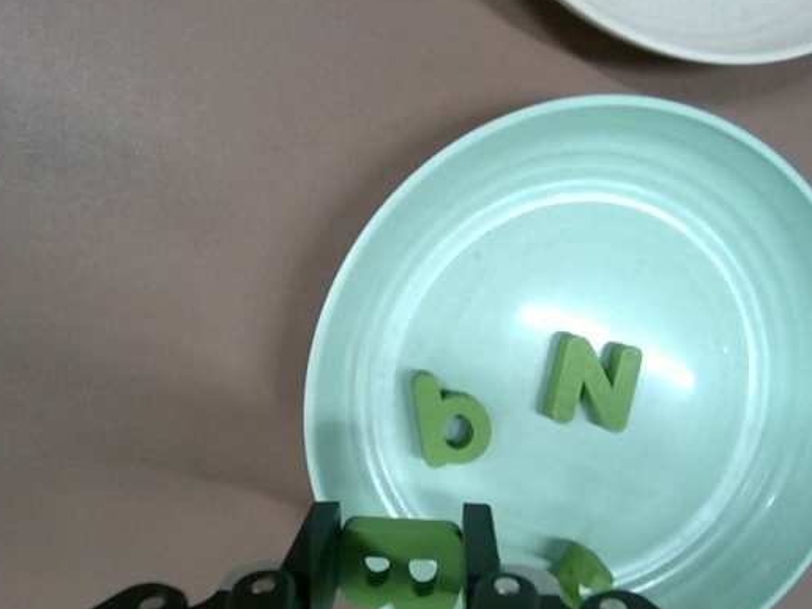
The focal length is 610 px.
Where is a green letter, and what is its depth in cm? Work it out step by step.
Pixel: (579, 377)
Opposite edges: (551, 375), (634, 392)
Size in pixels = sqrt((634 - 551)^2 + (392 - 375)^2) = 85 px
Actual size ≈ 3.1 cm
Distance = focal length * actual size / size in pixels = 610 * 3.1 / 85 = 22.2 cm
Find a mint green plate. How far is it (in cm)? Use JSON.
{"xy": [639, 223], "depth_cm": 21.6}
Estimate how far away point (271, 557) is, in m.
0.211
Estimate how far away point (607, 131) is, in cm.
19.6
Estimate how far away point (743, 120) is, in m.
0.226
